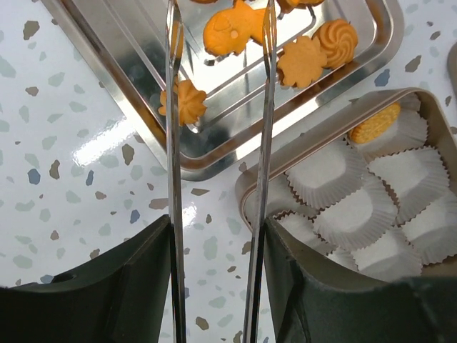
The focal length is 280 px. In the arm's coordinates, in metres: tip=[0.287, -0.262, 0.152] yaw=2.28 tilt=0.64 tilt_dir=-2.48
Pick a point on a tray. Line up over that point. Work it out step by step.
Tray: pixel (118, 35)
Where the gripper would land: (218, 173)
Error right in the image ≈ -0.089 m
Error up in the image ≈ 0.125 m
Image right, in the arm's axes = (cos(yaw), sin(yaw)) = (cos(2.28), sin(2.28)) = (-0.651, 0.759)
Image up, in the arm's axes = (-sin(yaw), cos(yaw)) = (-0.759, -0.651)
Move = error right × image right + error up × image up = -0.089 × (-0.651, 0.759) + 0.125 × (-0.759, -0.651) = (-0.037, -0.149) m
New position = tip + move = (0.287, -0.262) + (-0.037, -0.149) = (0.250, -0.411) m
Distance to move = √((-0.037)² + (-0.149)²) = 0.154 m
Lined up already (within 0.02 m)? 0.154 ≥ 0.02, so no
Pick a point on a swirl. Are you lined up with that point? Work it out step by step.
Swirl: pixel (337, 36)
Where the gripper would land: (218, 173)
Error right in the image ≈ 0.105 m
Error up in the image ≈ 0.124 m
Image right, in the arm's axes = (cos(yaw), sin(yaw)) = (cos(2.28), sin(2.28)) = (-0.651, 0.759)
Image up, in the arm's axes = (-sin(yaw), cos(yaw)) = (-0.759, -0.651)
Move = error right × image right + error up × image up = 0.105 × (-0.651, 0.759) + 0.124 × (-0.759, -0.651) = (-0.162, -0.001) m
New position = tip + move = (0.287, -0.262) + (-0.162, -0.001) = (0.125, -0.263) m
Distance to move = √((-0.162)² + (-0.001)²) = 0.162 m
Lined up (within 0.02 m)? 0.162 ≥ 0.02, so no
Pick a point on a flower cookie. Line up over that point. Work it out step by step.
Flower cookie: pixel (302, 62)
Where the gripper would land: (218, 173)
Error right in the image ≈ 0.075 m
Error up in the image ≈ 0.101 m
Image right, in the arm's axes = (cos(yaw), sin(yaw)) = (cos(2.28), sin(2.28)) = (-0.651, 0.759)
Image up, in the arm's axes = (-sin(yaw), cos(yaw)) = (-0.759, -0.651)
Move = error right × image right + error up × image up = 0.075 × (-0.651, 0.759) + 0.101 × (-0.759, -0.651) = (-0.125, -0.009) m
New position = tip + move = (0.287, -0.262) + (-0.125, -0.009) = (0.162, -0.271) m
Distance to move = √((-0.125)² + (-0.009)²) = 0.125 m
Lined up already (within 0.02 m)? 0.125 ≥ 0.02, so no
